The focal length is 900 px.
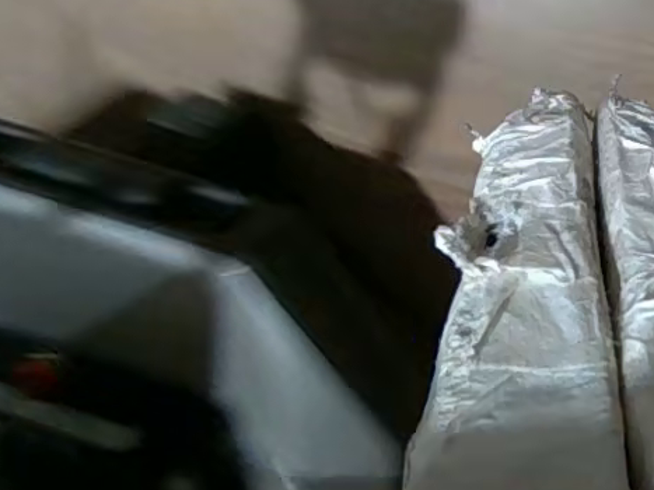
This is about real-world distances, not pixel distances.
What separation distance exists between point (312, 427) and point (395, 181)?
27.1 centimetres

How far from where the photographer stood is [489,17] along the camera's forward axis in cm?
67.7

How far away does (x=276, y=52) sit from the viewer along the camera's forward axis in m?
0.753

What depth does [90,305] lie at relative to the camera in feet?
1.864

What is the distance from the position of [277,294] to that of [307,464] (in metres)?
0.104

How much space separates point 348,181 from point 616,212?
0.691 metres

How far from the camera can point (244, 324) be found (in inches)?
21.01

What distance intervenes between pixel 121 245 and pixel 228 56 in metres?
0.274

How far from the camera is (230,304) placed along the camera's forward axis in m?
0.532

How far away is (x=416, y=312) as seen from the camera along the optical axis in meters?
0.805

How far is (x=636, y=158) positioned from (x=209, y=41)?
70.8 cm

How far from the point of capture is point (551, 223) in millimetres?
84

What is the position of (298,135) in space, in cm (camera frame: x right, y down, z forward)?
(-2.0, -9.1, 77.6)

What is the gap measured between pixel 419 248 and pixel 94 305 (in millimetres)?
300

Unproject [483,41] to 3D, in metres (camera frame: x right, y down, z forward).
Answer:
(0.121, -0.156, 0.685)

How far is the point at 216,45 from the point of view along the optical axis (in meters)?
0.770

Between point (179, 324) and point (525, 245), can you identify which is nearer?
point (525, 245)

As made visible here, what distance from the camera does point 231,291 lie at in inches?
20.85

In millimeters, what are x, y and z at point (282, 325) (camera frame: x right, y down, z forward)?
(-22, 45, 532)
